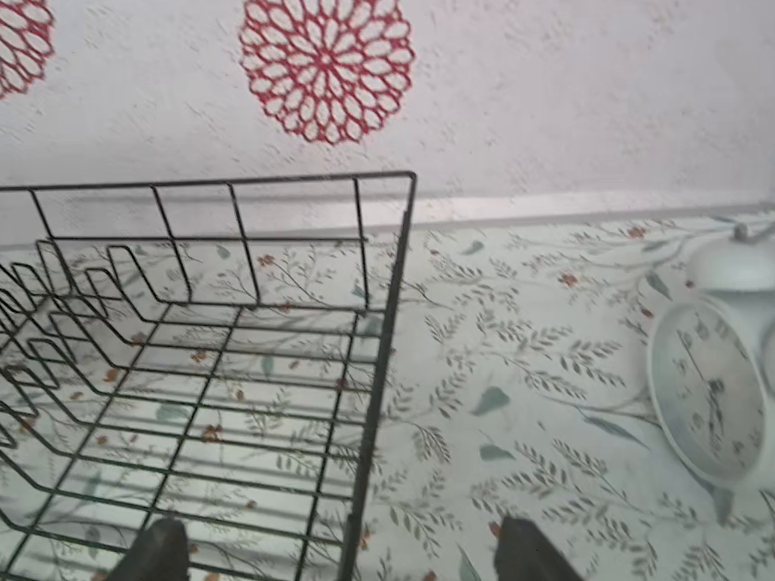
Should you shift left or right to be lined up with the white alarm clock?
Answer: Right
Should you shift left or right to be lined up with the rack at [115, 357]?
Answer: Left
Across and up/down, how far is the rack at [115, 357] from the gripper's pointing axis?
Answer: 210 mm to the left, 204 mm down
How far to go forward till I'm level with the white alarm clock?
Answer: 126 mm
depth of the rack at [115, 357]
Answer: 476 mm
